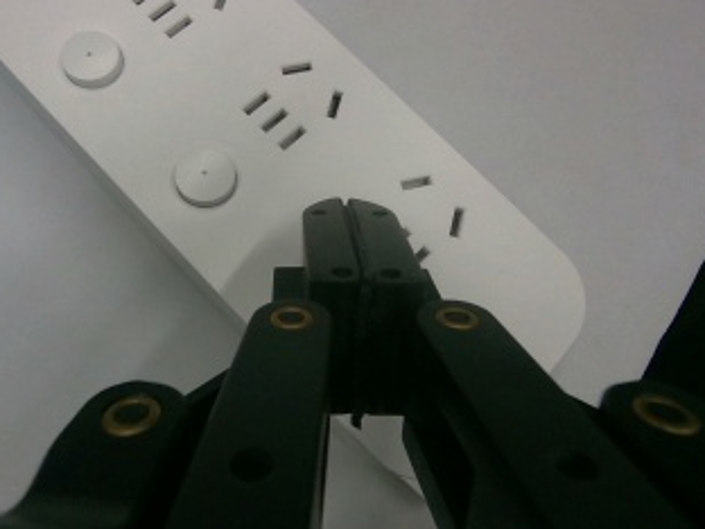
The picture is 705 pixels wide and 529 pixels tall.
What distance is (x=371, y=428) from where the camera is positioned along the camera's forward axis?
9.3 centimetres

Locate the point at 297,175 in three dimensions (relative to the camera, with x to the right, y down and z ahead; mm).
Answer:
(-14, -21, 118)

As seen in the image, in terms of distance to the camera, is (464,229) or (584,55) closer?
(464,229)

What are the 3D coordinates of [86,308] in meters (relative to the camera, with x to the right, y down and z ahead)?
(-0.075, 0.012, 0.131)

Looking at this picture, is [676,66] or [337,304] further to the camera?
[676,66]

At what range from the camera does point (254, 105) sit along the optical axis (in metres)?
0.121

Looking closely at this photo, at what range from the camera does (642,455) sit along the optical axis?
58 millimetres

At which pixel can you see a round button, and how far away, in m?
(204, 175), 0.112 m

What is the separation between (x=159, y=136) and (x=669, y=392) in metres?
0.110

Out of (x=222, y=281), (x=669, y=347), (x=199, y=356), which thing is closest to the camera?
(x=222, y=281)

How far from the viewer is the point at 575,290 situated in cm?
12.2

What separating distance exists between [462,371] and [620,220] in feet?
0.407

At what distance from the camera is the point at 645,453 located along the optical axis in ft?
0.191

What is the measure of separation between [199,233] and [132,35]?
0.056 meters

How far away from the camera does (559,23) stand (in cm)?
17.9

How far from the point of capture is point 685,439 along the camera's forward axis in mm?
60

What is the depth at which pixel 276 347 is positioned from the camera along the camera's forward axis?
0.068m

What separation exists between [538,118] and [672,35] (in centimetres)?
6.4
